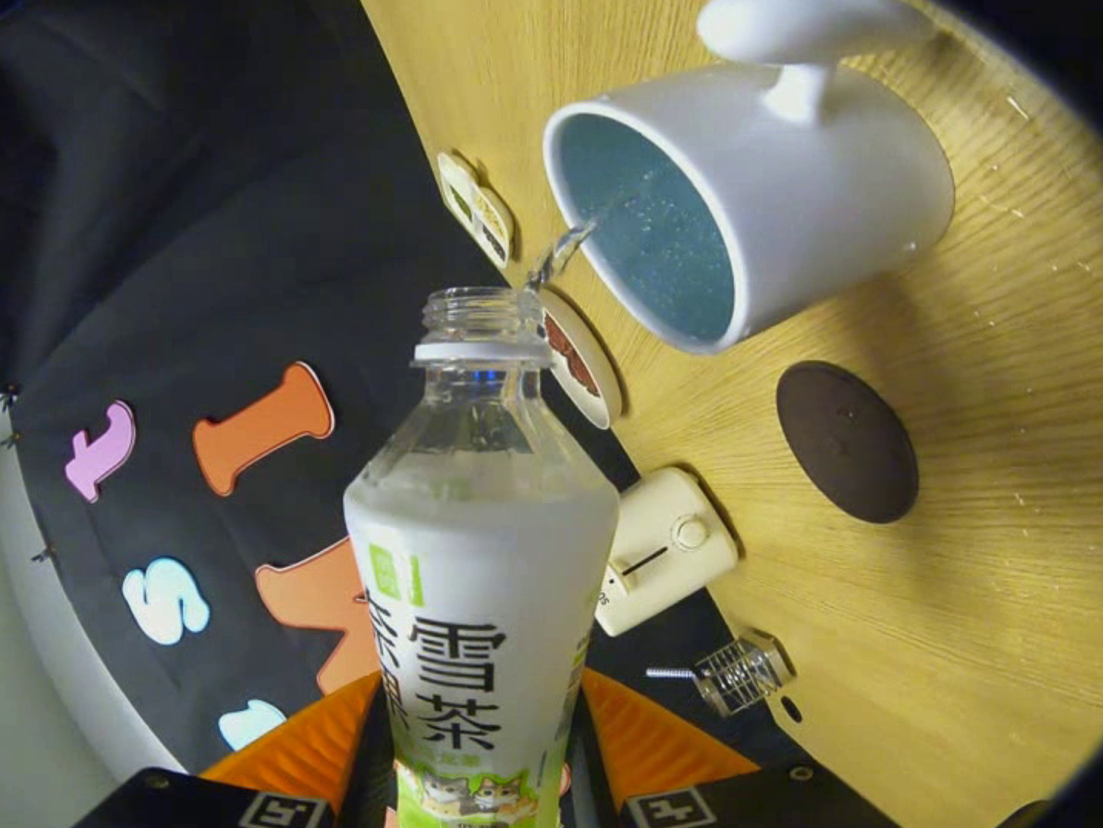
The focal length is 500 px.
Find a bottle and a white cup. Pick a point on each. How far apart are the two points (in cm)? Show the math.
Bottle: at (477, 500), depth ~ 8.7 cm
White cup: at (793, 197), depth ~ 6.6 cm
Difference across the image ~ 8.5 cm
Depth difference = 8.7 - 6.6 = 2.1 cm
Total distance = sqrt(difference across the image**2 + depth difference**2) = sqrt(8.5**2 + 2.1**2) = 8.8 cm
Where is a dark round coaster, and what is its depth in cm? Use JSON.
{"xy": [840, 424], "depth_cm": 19.1}
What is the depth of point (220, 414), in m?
0.85
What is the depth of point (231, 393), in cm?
84.5
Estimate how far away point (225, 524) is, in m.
0.84
